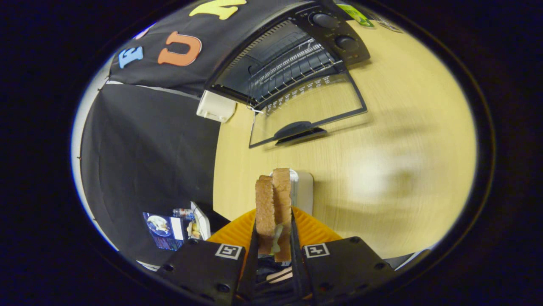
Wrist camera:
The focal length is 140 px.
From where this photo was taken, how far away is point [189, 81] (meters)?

0.635 m

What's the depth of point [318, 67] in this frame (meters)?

0.210 m

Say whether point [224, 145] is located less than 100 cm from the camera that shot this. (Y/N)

Y

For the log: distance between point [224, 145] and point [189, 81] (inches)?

23.6 in

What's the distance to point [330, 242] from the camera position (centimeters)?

6.2 cm

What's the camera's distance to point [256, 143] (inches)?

13.4 in

